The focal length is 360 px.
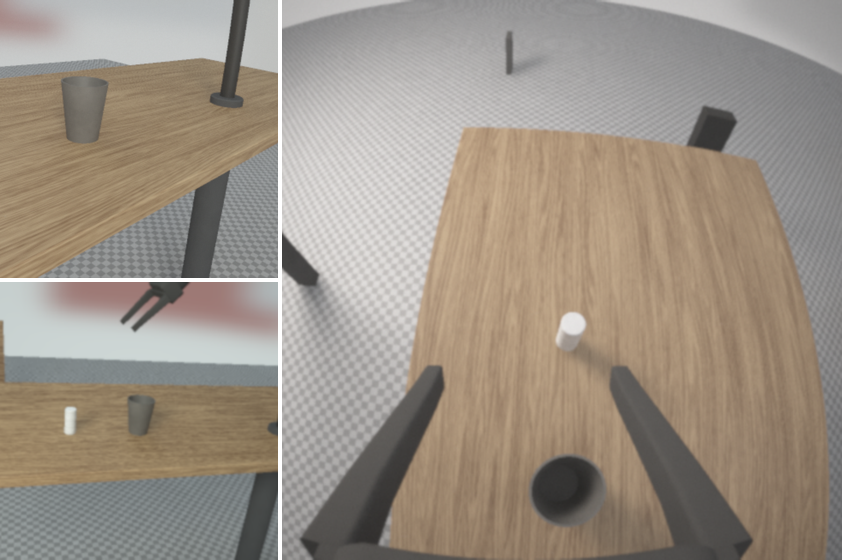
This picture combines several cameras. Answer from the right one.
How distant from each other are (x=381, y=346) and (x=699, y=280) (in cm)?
125.6

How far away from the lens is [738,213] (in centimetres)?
68.3

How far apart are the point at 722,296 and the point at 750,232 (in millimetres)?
181

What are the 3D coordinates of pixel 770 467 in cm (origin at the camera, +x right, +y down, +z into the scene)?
(34.0, 29.5, 45.5)

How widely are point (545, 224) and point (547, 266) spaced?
0.084 meters

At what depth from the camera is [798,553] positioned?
1.257 ft

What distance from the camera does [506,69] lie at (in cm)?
224.5

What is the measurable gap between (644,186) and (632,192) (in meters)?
0.033

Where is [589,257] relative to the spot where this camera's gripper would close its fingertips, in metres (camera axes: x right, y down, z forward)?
(0.063, -0.086, 0.416)

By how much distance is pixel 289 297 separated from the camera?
4.478 feet

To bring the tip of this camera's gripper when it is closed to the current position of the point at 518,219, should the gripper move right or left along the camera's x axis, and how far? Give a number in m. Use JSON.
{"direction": "left", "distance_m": 0.058}

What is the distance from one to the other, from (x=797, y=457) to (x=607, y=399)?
0.357 m

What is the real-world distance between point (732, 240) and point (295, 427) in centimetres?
165.6

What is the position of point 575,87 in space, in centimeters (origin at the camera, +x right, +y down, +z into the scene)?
(11.8, -134.2, 227.3)

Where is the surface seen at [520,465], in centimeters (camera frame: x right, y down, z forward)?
(-5.1, 24.8, 43.4)

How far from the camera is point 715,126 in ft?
4.210

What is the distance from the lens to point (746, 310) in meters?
0.580

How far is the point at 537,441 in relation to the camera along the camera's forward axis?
0.452 metres

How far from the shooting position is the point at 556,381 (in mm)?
494

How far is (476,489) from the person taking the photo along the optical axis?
0.411m
